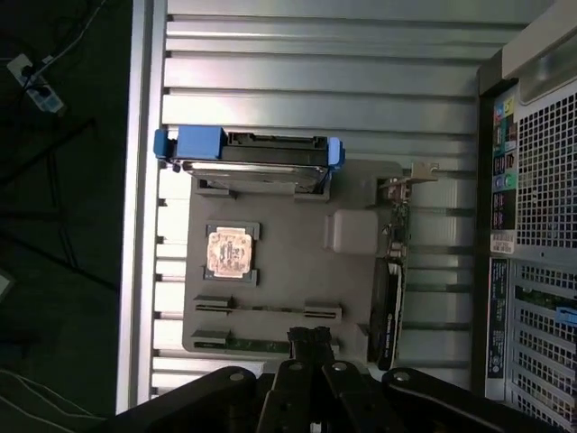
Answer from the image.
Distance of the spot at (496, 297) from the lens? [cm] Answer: The distance between the lens and the spot at (496, 297) is 34.9 cm.
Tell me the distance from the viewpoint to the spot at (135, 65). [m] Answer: In this image, the depth of the spot at (135, 65) is roughly 0.380 m.
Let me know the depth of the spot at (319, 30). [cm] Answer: The z-distance from the camera to the spot at (319, 30) is 37.6 cm.
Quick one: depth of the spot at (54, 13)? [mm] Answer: The spot at (54, 13) lies at roughly 1272 mm from the camera.
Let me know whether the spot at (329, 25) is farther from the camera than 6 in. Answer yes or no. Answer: yes
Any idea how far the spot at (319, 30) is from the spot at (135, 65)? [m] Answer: A straight line from the spot at (319, 30) to the spot at (135, 65) would be 0.201 m long.
